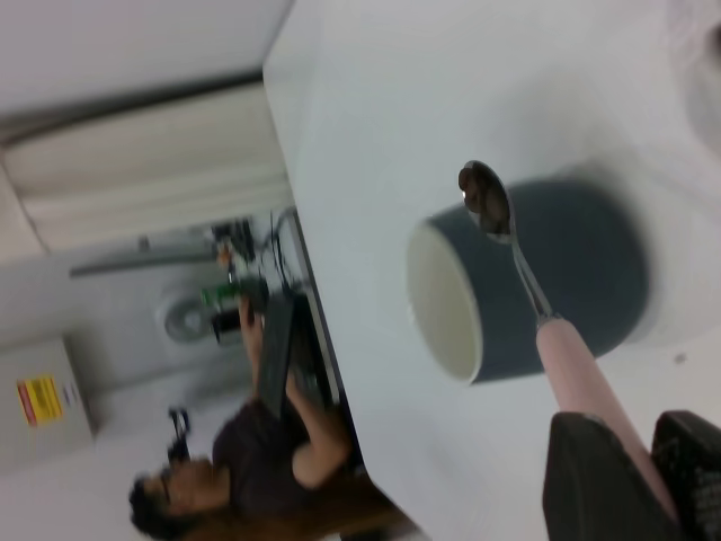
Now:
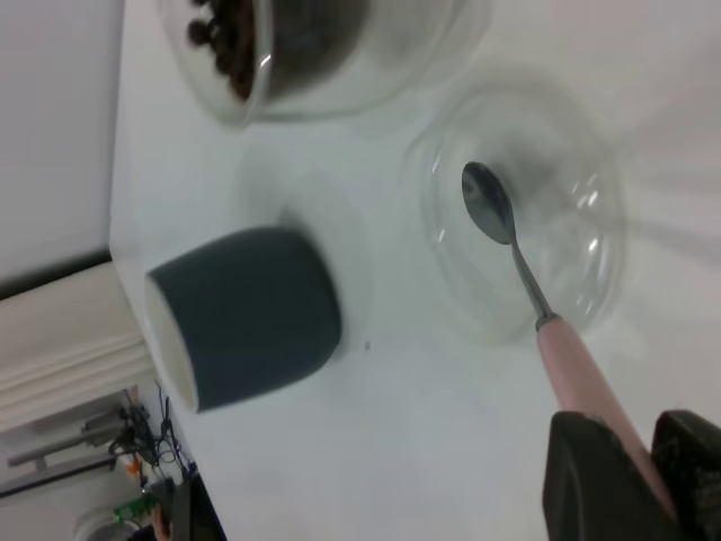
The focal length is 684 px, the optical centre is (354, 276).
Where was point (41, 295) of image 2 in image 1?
[186, 110]
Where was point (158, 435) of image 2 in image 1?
[260, 241]
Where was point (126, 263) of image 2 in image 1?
[282, 93]
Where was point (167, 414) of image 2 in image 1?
[277, 229]
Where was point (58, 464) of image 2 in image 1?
[161, 247]
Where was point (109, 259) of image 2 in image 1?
[260, 81]
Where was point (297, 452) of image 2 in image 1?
hidden
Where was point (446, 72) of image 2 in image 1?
out of view
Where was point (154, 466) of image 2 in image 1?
[249, 263]
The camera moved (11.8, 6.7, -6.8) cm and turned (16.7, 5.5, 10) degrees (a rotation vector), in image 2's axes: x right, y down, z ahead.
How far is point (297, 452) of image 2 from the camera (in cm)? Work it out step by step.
Same point in image 1: hidden, so can't triangulate
Depth by eye: about 53.5 cm
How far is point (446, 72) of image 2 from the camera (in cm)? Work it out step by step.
Same point in image 1: out of view, so can't triangulate
Depth by eye: about 24.4 cm
